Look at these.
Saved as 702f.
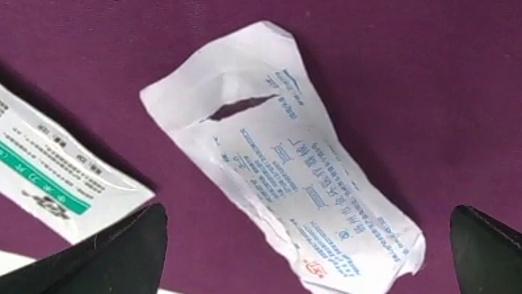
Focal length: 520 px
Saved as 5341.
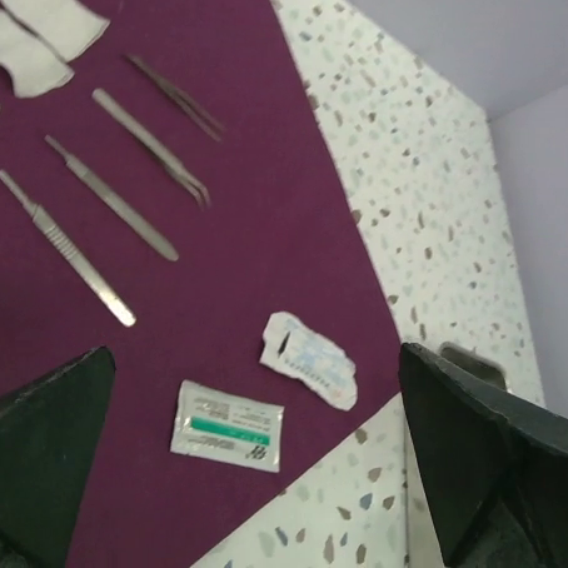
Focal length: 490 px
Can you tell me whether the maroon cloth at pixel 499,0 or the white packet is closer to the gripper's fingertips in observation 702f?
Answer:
white packet
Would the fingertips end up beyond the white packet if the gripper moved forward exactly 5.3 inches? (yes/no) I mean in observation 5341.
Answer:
Yes
